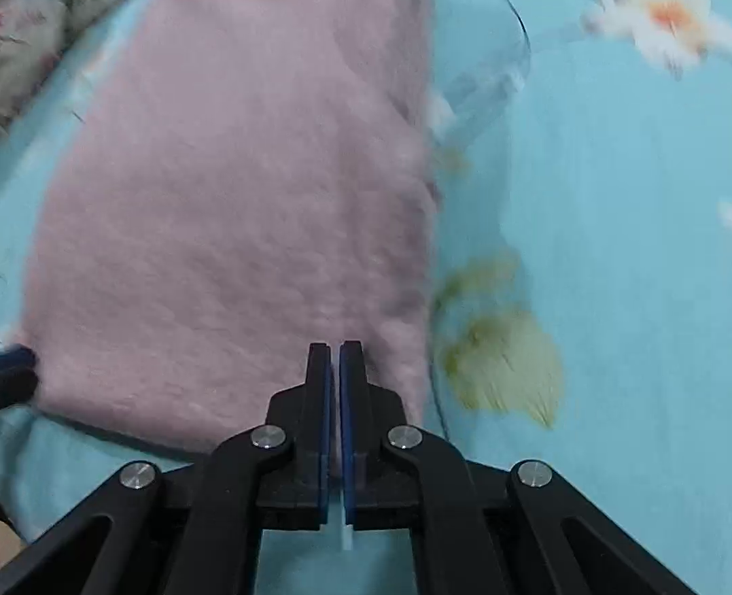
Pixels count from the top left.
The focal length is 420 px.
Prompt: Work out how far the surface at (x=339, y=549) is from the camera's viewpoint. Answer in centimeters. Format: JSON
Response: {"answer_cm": 11.1}

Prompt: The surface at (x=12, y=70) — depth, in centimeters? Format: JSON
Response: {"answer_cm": 37.0}

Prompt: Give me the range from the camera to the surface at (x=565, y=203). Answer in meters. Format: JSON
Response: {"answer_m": 0.133}

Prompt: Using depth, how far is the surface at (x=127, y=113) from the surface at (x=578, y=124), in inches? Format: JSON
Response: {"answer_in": 8.7}

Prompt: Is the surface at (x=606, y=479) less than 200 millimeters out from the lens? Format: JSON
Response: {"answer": true}

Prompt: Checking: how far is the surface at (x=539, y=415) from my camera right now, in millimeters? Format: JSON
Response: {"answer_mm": 107}

